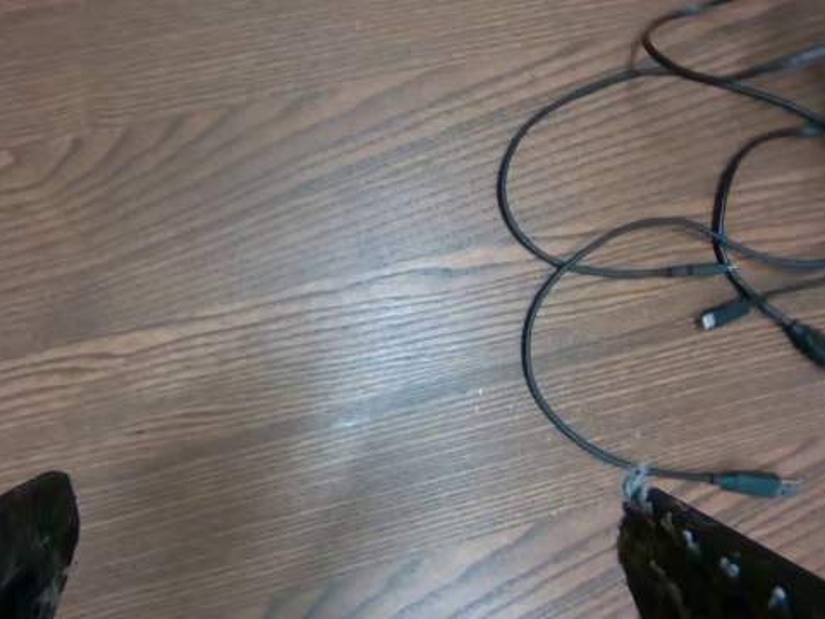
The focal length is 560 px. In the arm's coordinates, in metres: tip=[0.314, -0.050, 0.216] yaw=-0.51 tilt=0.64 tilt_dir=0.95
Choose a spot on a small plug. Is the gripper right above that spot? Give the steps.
Small plug: at (824, 351)
Where the gripper would land: (324, 441)
Error right in the image ≈ 0.309 m
Error up in the image ≈ 0.055 m
Image right, in the arm's axes = (cos(yaw), sin(yaw)) = (cos(-0.51), sin(-0.51)) = (0.873, -0.488)
Image up, in the arm's axes = (-sin(yaw), cos(yaw)) = (0.488, 0.873)
Move = error right × image right + error up × image up = 0.309 × (0.873, -0.488) + 0.055 × (0.488, 0.873) = (0.297, -0.103) m
New position = tip + move = (0.314, -0.050) + (0.297, -0.103) = (0.611, -0.153) m
Distance to move = √(0.297² + (-0.103)²) = 0.314 m
Lined up (within 0.02 m)? 0.314 ≥ 0.02, so no
